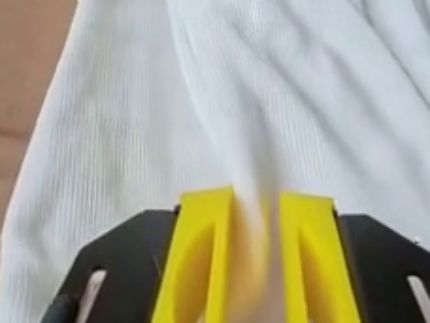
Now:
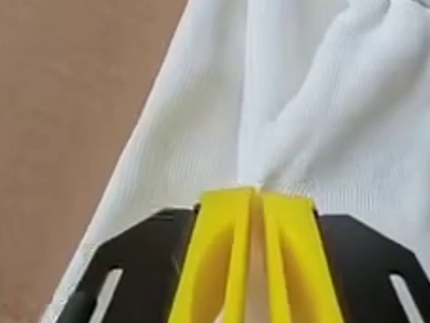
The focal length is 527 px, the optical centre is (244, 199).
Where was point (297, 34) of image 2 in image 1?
out of view
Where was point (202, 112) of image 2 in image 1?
out of view
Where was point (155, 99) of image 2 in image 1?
out of view
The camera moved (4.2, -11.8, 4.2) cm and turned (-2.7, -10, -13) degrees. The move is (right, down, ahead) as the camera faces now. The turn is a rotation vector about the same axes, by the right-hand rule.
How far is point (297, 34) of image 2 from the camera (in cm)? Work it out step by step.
Same point in image 1: out of view, so can't triangulate
Depth by eye ≈ 31.1 cm
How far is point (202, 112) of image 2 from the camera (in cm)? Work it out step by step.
Same point in image 1: out of view, so can't triangulate
Depth by eye ≈ 28.0 cm
